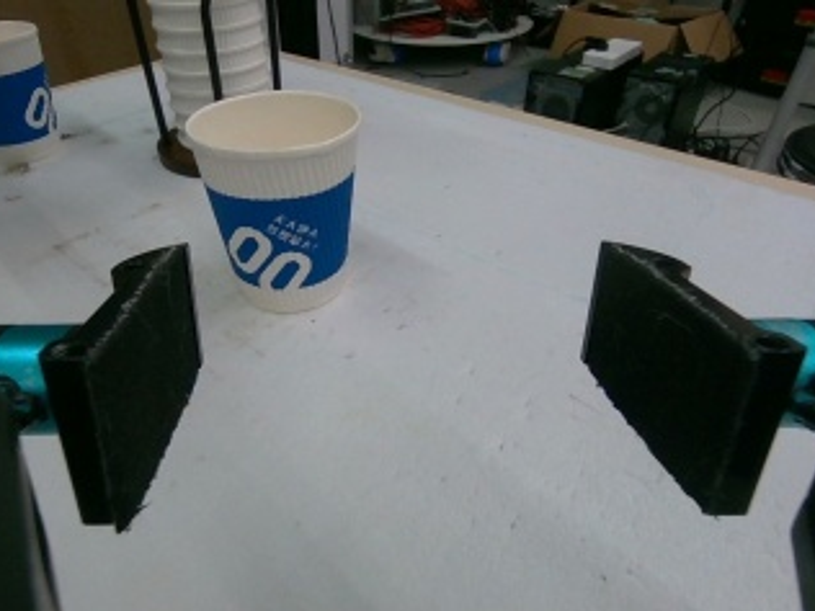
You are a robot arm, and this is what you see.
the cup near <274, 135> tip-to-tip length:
11 centimeters.
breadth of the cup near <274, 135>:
6 centimeters.
